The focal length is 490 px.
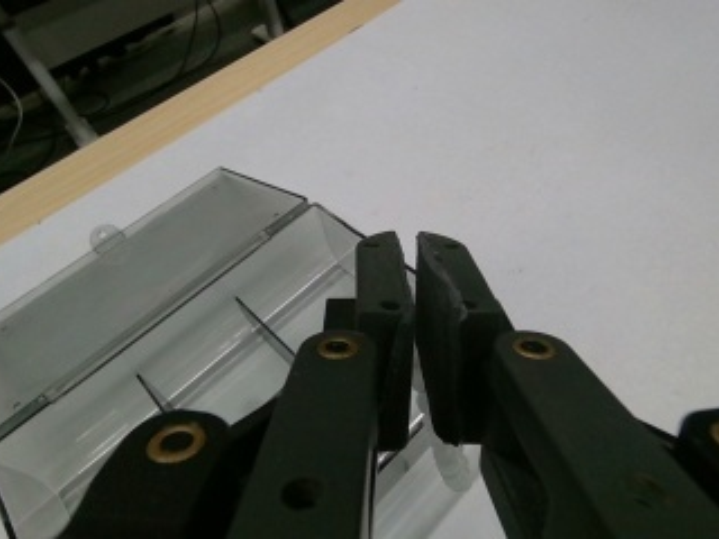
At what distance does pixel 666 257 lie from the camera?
255 millimetres

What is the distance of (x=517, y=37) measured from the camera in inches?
16.24

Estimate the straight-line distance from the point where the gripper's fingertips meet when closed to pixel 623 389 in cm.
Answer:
15.9

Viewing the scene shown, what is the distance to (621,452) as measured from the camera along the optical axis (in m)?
0.053

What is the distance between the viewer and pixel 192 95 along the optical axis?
459 millimetres

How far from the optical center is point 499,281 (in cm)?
26.2

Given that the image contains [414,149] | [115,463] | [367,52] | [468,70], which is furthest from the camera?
[367,52]

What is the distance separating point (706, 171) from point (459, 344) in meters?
0.292

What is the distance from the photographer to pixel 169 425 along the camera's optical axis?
6.2 cm

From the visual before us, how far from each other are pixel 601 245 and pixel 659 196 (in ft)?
0.178

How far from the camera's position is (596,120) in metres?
0.331

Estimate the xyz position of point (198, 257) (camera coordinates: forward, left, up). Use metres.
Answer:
(0.300, 0.097, 0.007)

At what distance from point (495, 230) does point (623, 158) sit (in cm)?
10.2

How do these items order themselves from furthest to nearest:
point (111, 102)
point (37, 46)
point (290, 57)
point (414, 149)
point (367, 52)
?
point (111, 102), point (37, 46), point (290, 57), point (367, 52), point (414, 149)

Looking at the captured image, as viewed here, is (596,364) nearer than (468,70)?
Yes

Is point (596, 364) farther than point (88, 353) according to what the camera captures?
No

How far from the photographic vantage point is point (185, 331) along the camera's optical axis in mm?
273

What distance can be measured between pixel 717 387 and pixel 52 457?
1.019 feet

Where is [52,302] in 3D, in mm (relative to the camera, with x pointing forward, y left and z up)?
(299, 185, -20)

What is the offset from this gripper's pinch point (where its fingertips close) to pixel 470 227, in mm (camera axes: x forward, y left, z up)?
(177, -53, 27)

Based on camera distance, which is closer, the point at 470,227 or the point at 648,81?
the point at 470,227

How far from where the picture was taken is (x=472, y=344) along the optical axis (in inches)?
3.16

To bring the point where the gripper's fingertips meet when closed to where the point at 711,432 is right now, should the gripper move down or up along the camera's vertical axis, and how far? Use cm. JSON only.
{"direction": "down", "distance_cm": 1.8}

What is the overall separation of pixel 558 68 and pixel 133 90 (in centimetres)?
177.0

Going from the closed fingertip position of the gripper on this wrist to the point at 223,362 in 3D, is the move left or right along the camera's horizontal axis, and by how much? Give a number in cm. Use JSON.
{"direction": "left", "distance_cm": 8.4}

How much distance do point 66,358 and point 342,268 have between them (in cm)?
16.0

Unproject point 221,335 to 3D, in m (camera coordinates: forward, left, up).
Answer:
(0.267, 0.075, -0.036)
